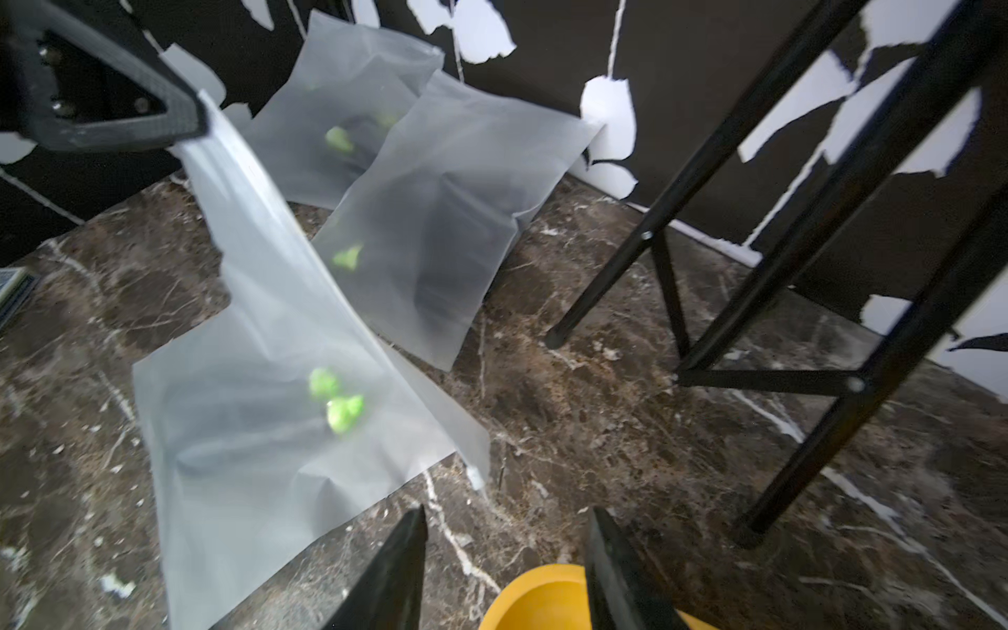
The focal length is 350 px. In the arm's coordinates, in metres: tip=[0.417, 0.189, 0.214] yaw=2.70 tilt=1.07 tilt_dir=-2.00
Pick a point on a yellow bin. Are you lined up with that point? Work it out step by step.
Yellow bin: at (544, 602)
Where the gripper would land if lowered vertically: (509, 563)
Error right in the image ≈ 0.021 m
Error up in the image ≈ -0.020 m
Image right, in the arm's axes = (cos(yaw), sin(yaw)) = (cos(2.70), sin(2.70)) = (-0.904, 0.427)
Image up, in the arm's axes = (-sin(yaw), cos(yaw)) = (-0.427, -0.904)
Move = error right · image right + error up · image up = 0.021 · (-0.904, 0.427) + (-0.020) · (-0.427, -0.904) = (-0.010, 0.027) m
New position = tip + move = (0.417, 0.189) + (-0.010, 0.027) = (0.407, 0.216) m
Distance to move = √((-0.010)² + 0.027²) = 0.029 m
Lined up (within 0.02 m)? 0.029 ≥ 0.02, so no
